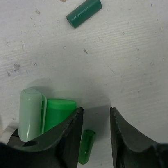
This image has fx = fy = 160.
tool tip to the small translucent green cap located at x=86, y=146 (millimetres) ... 37
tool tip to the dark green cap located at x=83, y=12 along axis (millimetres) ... 49
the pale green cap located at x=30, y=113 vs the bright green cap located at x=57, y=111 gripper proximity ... bright green cap
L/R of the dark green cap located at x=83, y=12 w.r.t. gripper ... left
